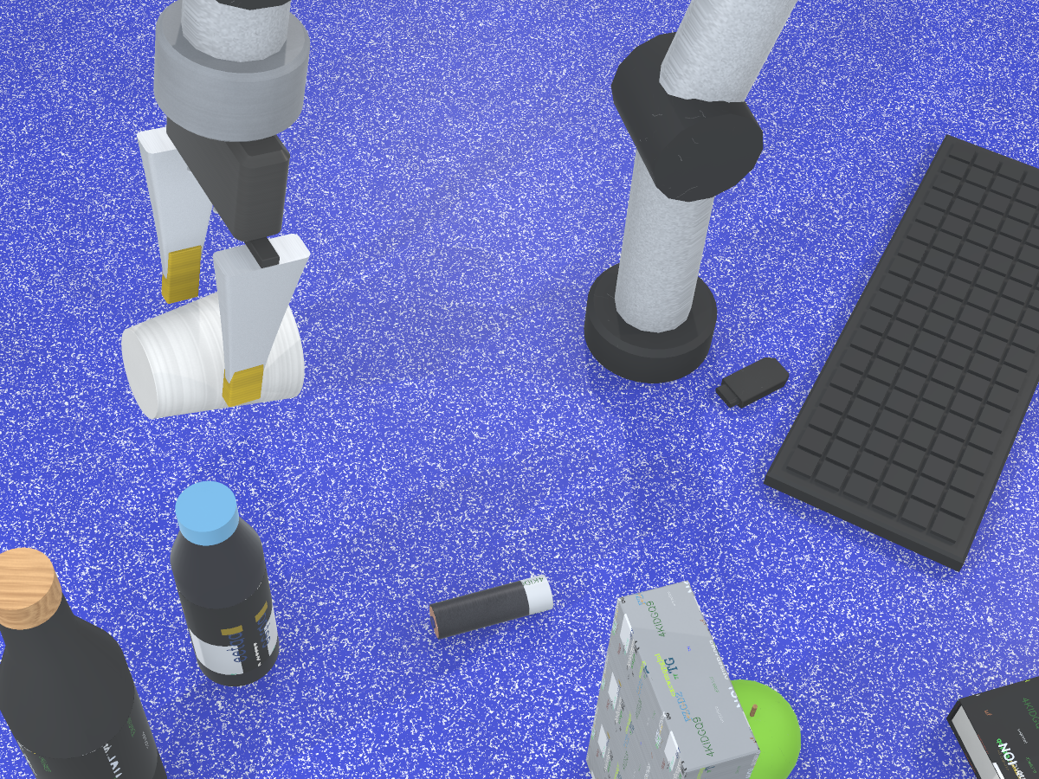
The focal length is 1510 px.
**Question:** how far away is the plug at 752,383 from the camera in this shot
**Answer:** I'd say 993mm.

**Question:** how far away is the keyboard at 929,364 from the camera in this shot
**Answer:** I'd say 998mm.

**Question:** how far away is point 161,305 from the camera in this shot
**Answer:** I'd say 1021mm.

